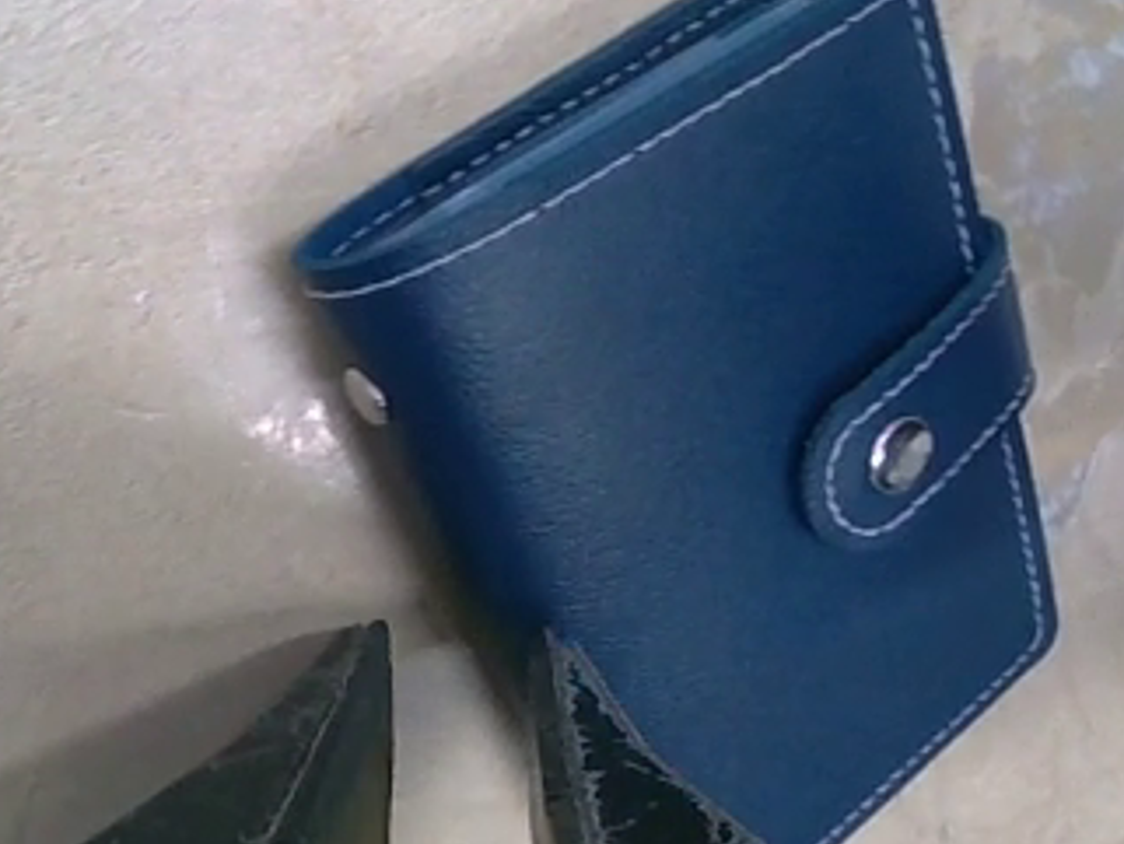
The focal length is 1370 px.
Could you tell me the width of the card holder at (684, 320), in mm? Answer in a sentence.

The width of the card holder at (684, 320) is 75mm.

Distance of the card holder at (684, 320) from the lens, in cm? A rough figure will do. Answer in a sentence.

Relative to the camera, the card holder at (684, 320) sits at a depth of 14cm.

